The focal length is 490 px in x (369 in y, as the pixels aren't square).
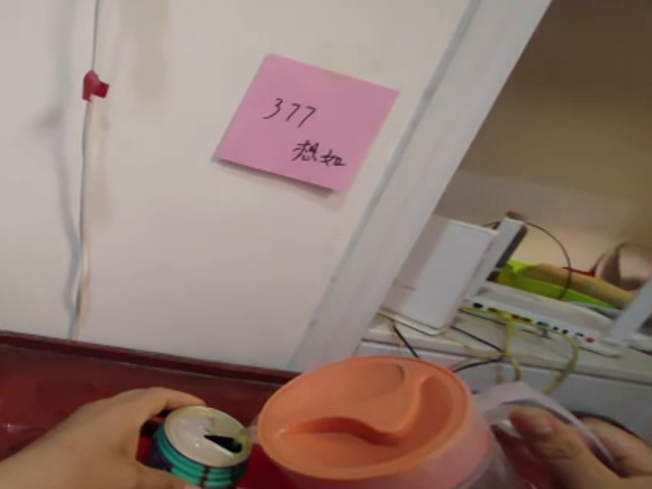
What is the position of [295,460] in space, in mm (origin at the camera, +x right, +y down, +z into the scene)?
(-20, 153, 285)

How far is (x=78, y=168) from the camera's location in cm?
43.3

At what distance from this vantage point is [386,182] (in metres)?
0.552

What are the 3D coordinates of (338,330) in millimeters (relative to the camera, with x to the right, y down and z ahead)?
(7, 132, 625)

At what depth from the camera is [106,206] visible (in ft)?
1.546

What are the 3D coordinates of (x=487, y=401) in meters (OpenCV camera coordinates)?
(0.076, 0.108, 0.311)

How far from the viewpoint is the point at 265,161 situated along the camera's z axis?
1.636 feet

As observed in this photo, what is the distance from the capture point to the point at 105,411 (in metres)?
0.283

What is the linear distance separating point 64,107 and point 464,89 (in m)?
0.385

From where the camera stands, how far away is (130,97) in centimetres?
42.6

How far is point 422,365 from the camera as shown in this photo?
34.0 centimetres

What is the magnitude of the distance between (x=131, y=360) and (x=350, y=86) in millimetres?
452

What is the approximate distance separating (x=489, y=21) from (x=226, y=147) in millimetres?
278

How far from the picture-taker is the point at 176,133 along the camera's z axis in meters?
0.461

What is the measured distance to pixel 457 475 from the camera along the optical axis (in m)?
0.276

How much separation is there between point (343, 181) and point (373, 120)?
0.273 ft
